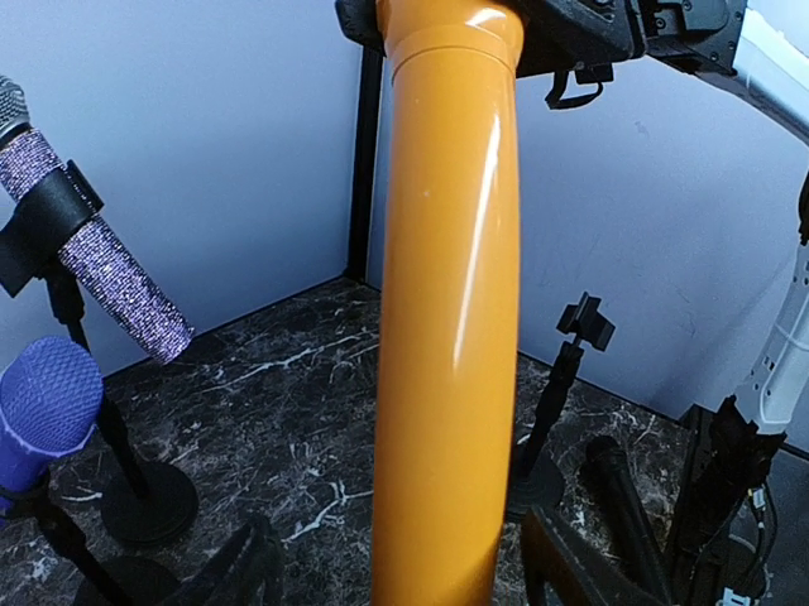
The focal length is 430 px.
If the image is rotated 180 degrees, which side of the purple microphone at (52, 388) does the black microphone at (622, 505) end up on: left or right? left
If the camera were pointing due north, would the black microphone at (622, 505) be east or west of the purple microphone at (52, 388)? east
